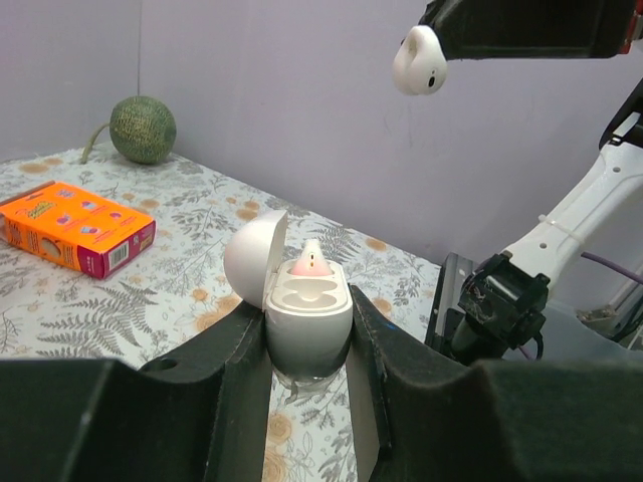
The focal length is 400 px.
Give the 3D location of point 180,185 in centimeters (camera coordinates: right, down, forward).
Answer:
(-24.6, -11.0, 72.6)

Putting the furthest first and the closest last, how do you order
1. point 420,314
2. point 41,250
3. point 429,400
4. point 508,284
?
point 420,314, point 41,250, point 508,284, point 429,400

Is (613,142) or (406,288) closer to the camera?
(613,142)

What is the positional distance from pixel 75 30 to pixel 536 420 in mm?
860

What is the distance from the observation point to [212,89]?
0.794 meters

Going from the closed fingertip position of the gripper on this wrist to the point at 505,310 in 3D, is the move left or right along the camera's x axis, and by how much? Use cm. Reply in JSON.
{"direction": "right", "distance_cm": 20.7}

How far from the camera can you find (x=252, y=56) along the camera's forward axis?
2.419 feet

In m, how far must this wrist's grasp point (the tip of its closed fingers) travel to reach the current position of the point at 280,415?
0.274

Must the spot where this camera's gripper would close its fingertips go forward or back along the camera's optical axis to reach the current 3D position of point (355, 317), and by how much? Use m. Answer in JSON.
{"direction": "back", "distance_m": 0.039}

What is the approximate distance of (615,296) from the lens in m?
0.679

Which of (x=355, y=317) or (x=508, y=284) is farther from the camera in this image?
(x=508, y=284)

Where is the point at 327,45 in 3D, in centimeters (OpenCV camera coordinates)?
(2.3, -34.6, 68.2)

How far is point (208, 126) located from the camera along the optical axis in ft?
2.724

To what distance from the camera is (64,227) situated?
46.7cm

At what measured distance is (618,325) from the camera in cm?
66.4

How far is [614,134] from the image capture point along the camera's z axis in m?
0.445

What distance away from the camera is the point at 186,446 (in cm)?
5.1

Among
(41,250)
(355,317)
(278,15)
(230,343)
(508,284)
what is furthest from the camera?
(278,15)

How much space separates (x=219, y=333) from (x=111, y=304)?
0.405 meters

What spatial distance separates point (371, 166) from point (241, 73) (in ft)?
1.011

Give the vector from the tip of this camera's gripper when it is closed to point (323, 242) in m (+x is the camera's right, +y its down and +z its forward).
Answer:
(0.018, -0.022, 0.532)

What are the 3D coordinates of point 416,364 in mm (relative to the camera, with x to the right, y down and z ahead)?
(20, 23, 76)

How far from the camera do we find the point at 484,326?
17.63 inches

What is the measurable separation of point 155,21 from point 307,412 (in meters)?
0.788

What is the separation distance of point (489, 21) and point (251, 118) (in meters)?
0.690

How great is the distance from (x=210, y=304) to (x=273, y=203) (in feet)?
1.055

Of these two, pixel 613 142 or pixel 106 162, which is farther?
pixel 106 162
